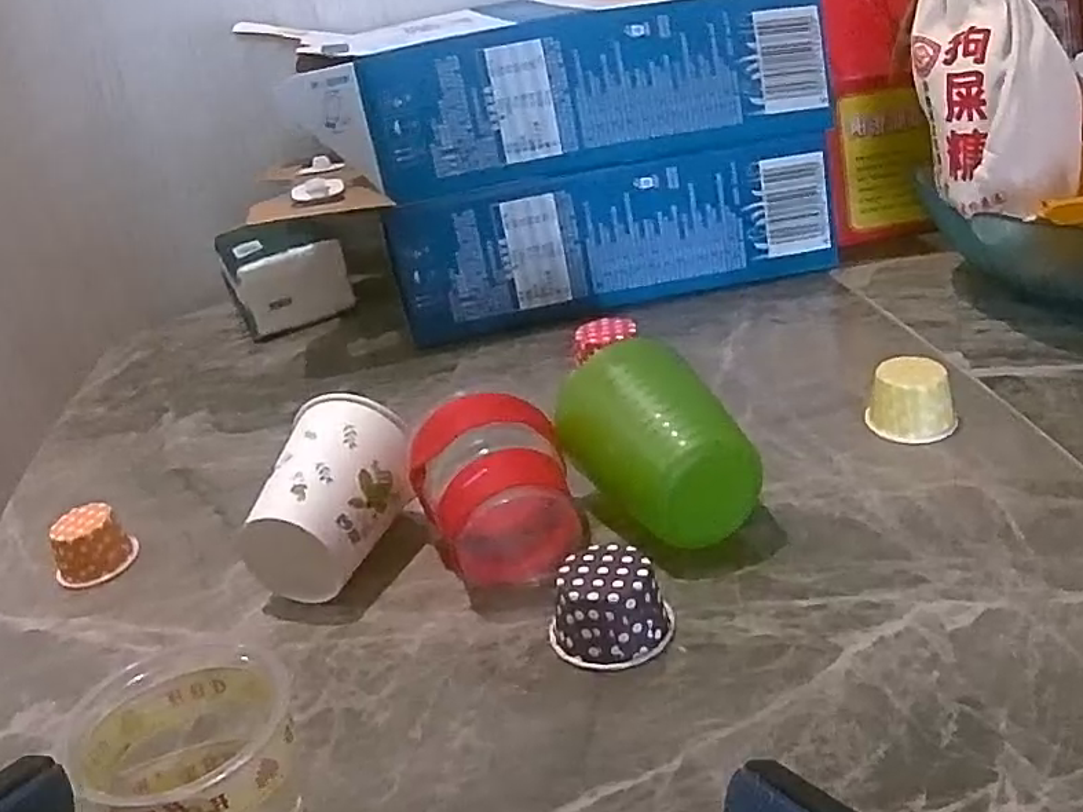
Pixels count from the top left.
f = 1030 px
Q1. Turn the image upside down: which of the green plastic cup or the white pouch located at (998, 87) would now appear higher?
A: the white pouch B: the green plastic cup
A1. B

Q2. Would sliding the white pouch leftward in the image start closing the horizontal gap to the green plastic cup?
A: yes B: no
A2. A

Q3. Printing this photo line by line beginning at the top, would the green plastic cup start printing later than the white pouch?
A: no B: yes
A3. B

Q4. Turning the picture 90 degrees anticlockwise into portrait, which half would hold the white pouch, the bottom or top?
A: top B: bottom
A4. A

